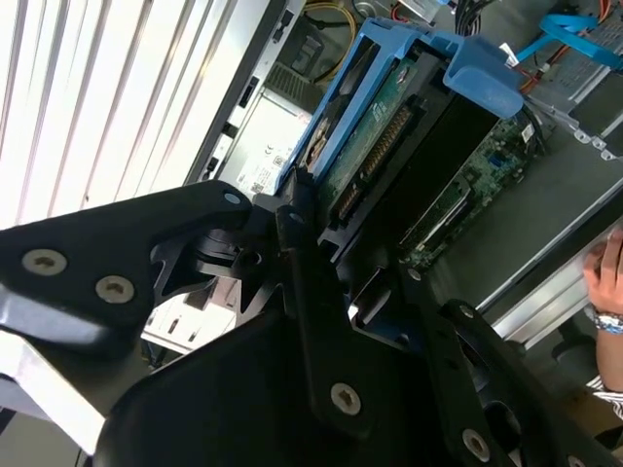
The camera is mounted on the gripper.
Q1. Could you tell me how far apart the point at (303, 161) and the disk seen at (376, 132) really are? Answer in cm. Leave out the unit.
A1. 7.3

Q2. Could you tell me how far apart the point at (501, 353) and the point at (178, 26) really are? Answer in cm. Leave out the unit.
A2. 47.1

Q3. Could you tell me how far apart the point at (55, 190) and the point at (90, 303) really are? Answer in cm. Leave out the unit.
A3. 59.0

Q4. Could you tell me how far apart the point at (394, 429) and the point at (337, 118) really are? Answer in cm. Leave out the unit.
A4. 13.6

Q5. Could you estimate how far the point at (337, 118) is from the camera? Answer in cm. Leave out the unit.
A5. 17.4

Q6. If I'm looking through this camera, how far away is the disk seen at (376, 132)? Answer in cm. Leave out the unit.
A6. 12.5

